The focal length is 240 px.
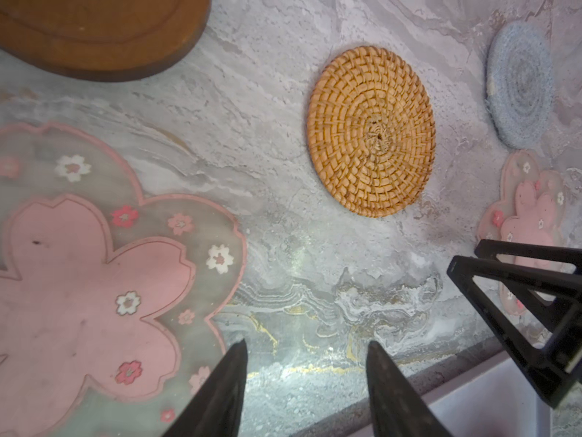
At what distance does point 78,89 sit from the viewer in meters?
0.116

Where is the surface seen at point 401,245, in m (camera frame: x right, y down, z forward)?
(0.085, 0.019, 0.182)

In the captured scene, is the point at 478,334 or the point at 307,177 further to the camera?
the point at 478,334

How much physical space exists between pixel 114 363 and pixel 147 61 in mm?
134

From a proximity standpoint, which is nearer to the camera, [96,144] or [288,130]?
[96,144]

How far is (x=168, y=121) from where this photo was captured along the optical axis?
128mm

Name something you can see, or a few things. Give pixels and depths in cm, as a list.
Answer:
- brown wooden disc coaster [84, 34]: 10.9 cm
- pale blue knitted round coaster [519, 82]: 21.6 cm

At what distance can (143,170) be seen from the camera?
12.5cm

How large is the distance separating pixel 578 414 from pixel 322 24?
524 millimetres

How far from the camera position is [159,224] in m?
0.127

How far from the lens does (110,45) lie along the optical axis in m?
0.111

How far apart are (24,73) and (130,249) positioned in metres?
0.081

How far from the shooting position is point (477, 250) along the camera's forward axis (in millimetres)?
208

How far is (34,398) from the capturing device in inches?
4.55

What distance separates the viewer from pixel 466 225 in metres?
0.207

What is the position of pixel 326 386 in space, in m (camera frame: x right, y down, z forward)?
(0.025, 0.107, 0.168)

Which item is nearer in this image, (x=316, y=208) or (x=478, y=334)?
(x=316, y=208)

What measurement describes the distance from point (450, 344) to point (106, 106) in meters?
0.287
